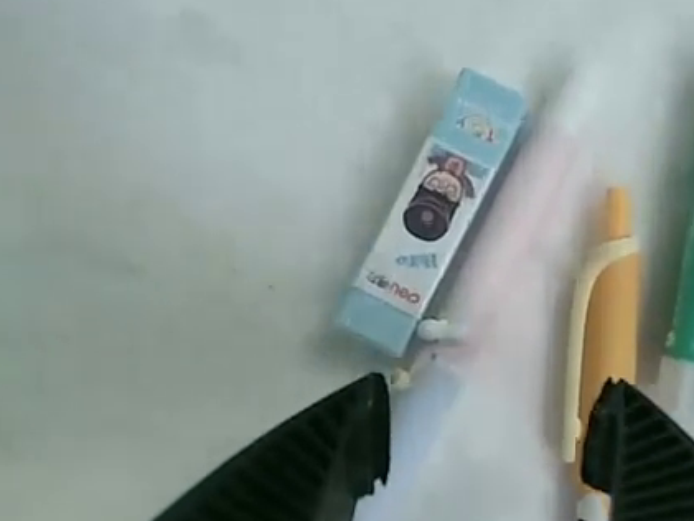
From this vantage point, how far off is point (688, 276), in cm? 14.7 centimetres.
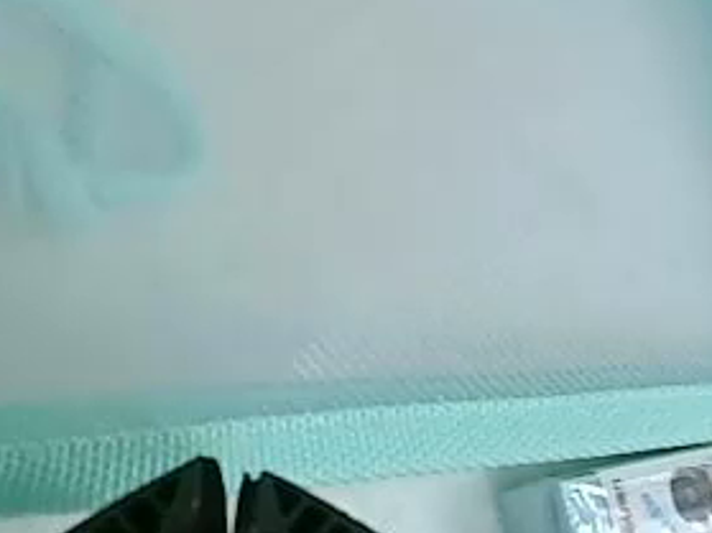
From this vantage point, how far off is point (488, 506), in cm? 19.2 centimetres.
